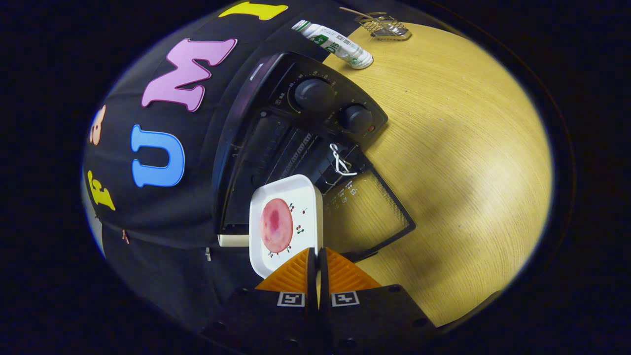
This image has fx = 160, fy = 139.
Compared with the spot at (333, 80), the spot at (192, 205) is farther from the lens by 510 mm.
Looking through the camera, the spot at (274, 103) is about 122 mm away.
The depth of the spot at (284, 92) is 116 mm.
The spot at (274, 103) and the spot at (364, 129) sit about 109 mm from each other.
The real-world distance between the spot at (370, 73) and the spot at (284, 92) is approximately 266 mm.
